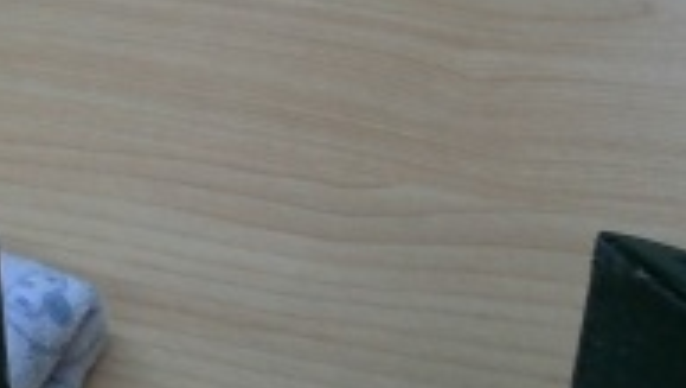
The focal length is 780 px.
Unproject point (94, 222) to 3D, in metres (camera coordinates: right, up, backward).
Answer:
(-0.066, -0.008, -0.199)

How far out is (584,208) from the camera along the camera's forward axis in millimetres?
203

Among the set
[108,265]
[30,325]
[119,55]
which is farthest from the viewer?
[119,55]

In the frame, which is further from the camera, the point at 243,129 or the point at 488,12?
the point at 488,12

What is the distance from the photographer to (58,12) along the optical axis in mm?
264

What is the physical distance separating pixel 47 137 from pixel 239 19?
0.077 meters

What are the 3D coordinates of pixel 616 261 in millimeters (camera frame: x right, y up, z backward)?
(30, -8, -92)

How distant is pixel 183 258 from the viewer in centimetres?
19.1

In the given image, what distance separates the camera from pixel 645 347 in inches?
3.44

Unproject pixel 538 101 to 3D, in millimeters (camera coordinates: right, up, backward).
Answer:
(54, 26, -231)

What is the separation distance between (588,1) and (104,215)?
16.8 cm

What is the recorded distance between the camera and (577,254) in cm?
19.3

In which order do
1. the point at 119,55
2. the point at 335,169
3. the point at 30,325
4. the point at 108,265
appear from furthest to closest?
the point at 119,55 > the point at 335,169 > the point at 108,265 > the point at 30,325

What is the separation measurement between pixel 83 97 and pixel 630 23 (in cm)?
17.0

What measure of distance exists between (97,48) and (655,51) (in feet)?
0.564

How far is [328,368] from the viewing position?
171mm

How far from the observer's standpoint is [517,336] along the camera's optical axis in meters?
0.178

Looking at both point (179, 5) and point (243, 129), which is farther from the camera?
point (179, 5)

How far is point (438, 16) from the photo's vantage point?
10.18 inches

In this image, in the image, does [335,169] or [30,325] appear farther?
[335,169]

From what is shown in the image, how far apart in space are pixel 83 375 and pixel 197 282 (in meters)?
0.037

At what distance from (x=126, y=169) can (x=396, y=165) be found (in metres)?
0.074

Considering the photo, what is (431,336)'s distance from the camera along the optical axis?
0.177 metres
